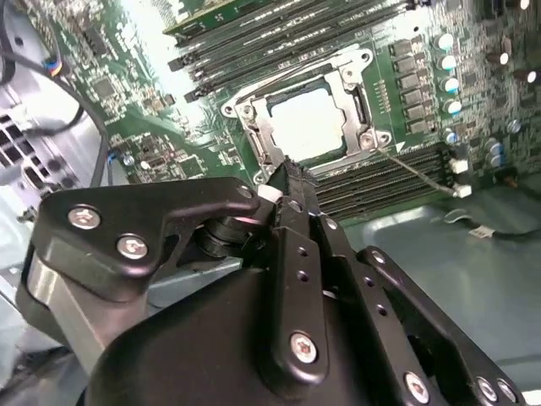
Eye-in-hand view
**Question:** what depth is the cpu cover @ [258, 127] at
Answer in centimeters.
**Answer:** Somewhere near 22.7 centimeters.

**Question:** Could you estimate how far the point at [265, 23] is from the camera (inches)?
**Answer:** Maybe 7.8 inches.

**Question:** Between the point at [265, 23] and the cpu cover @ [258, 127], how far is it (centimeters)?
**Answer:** It's about 6.3 centimeters.

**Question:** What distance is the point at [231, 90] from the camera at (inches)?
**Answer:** The camera is 8.8 inches from the point at [231, 90].

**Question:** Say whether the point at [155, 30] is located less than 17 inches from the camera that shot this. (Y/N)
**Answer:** Y

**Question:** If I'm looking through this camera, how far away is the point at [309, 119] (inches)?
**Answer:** Maybe 8.7 inches.

